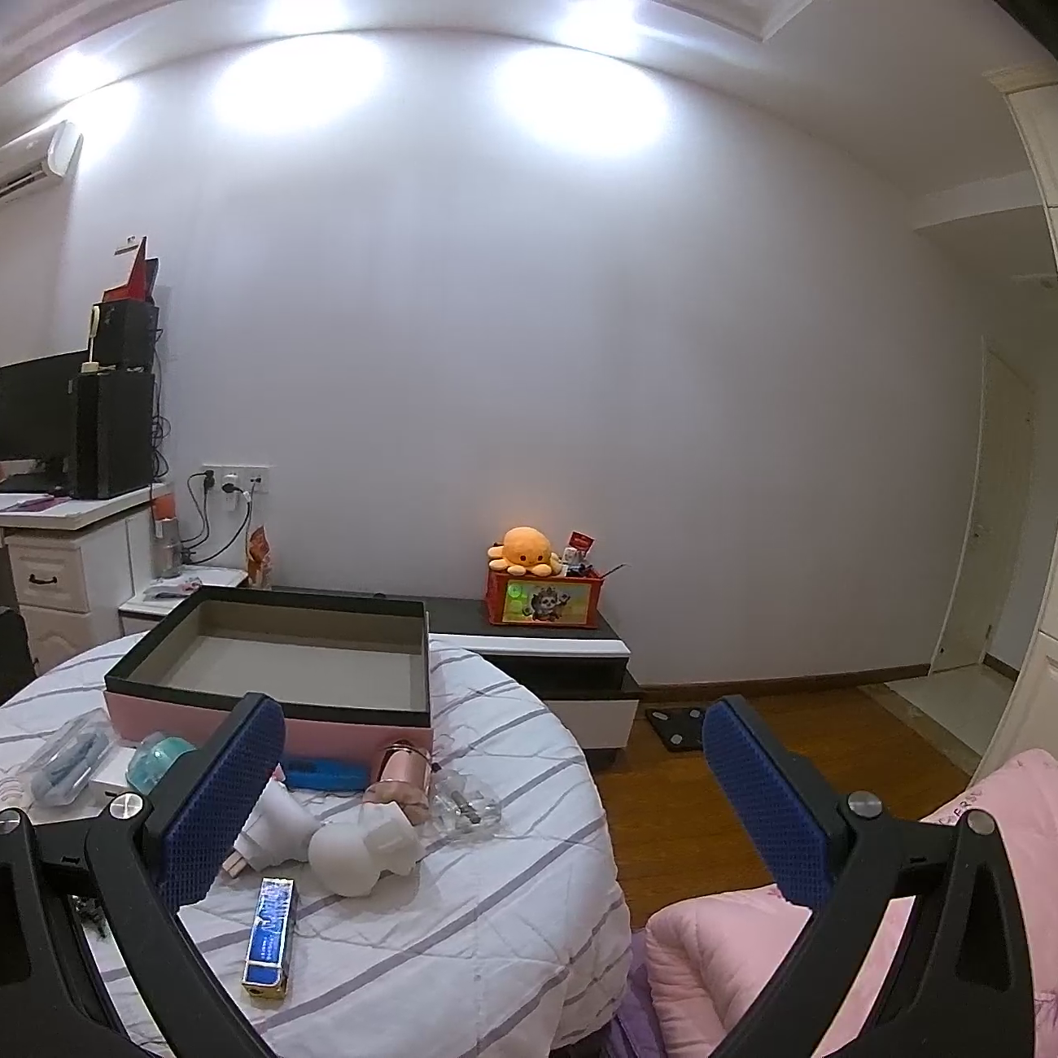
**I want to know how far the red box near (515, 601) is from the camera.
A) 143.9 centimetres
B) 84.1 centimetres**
A

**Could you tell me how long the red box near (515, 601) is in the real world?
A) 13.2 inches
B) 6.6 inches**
A

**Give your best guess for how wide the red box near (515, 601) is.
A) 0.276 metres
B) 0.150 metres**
B

